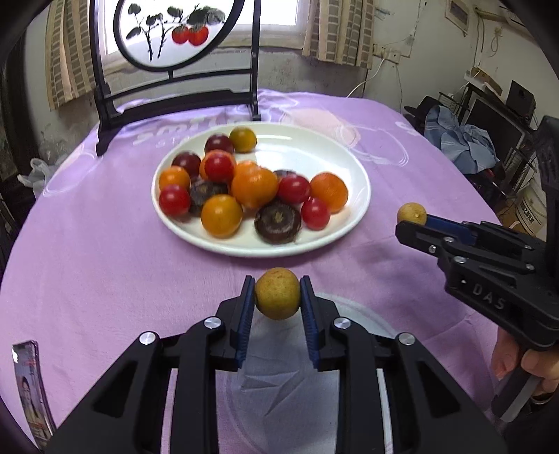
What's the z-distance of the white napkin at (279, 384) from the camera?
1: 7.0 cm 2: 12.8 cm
2
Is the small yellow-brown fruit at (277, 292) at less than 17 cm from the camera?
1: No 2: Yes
2
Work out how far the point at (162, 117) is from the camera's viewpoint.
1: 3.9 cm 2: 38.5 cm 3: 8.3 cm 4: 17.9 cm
2
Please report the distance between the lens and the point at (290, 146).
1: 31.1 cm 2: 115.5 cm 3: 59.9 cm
1
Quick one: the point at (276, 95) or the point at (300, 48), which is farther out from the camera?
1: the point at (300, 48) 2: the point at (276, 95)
1
